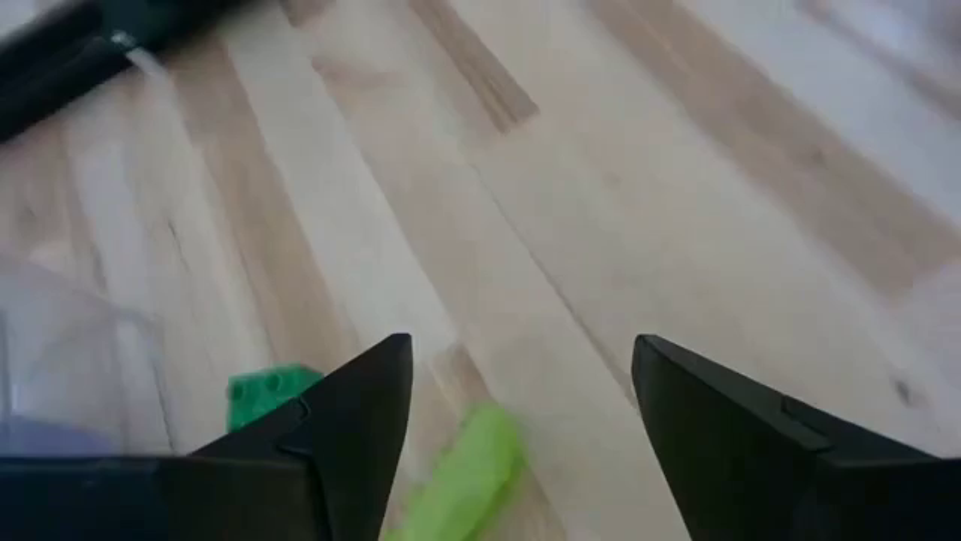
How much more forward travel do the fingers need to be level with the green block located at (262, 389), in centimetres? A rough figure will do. 7 centimetres
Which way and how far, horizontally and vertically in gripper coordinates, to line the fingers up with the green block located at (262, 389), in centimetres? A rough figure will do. Left: 10 centimetres / down: 5 centimetres
